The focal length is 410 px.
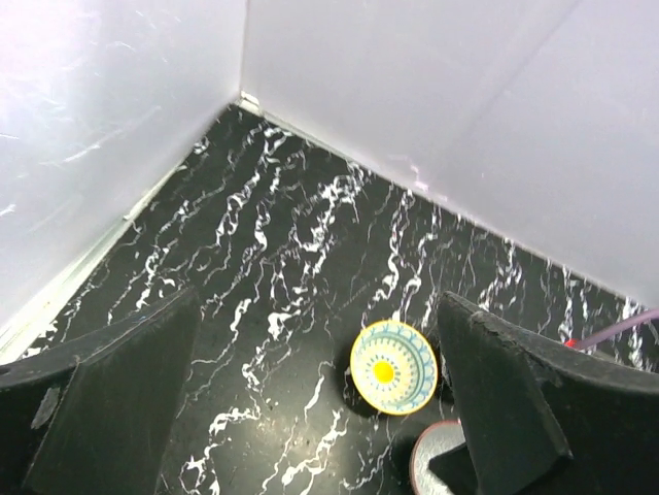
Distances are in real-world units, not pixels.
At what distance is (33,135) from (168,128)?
240mm

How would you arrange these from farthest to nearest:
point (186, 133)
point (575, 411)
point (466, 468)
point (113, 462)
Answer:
1. point (186, 133)
2. point (466, 468)
3. point (113, 462)
4. point (575, 411)

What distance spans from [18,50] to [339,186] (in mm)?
486

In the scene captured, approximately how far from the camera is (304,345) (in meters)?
0.57

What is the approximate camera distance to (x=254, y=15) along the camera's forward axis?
64.2 cm

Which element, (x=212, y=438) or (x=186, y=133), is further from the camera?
(x=186, y=133)

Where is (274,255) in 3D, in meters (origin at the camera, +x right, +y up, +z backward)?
(-0.074, -0.008, -0.626)

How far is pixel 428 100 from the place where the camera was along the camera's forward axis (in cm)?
63.5

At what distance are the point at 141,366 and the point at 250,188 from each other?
589mm

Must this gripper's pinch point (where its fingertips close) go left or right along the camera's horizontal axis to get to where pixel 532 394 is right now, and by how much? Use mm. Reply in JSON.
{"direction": "right", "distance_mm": 46}

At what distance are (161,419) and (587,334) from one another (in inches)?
31.10

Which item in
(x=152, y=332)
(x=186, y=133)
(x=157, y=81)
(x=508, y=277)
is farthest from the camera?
(x=508, y=277)

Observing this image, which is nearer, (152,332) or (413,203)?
(152,332)

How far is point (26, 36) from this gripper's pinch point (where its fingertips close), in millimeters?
368

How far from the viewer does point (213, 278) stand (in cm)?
58.4

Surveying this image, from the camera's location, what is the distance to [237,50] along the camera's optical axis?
2.232 feet

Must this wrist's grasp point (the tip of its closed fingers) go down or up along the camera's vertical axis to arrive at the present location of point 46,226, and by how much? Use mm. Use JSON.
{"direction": "up", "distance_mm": 48}

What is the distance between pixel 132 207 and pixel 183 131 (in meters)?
0.15

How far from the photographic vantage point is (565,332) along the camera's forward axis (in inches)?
27.41

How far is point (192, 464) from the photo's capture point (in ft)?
1.54

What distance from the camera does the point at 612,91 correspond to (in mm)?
526

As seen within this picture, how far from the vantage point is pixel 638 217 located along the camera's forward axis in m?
0.64

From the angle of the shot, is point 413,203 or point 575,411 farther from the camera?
point 413,203

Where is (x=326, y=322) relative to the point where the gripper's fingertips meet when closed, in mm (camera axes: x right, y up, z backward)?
(9, -87, -448)

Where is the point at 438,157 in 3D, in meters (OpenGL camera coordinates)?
(0.203, 0.163, -0.706)

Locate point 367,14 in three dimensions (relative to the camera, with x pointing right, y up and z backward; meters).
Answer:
(0.065, 0.337, -0.575)

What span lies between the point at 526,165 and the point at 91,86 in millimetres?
624
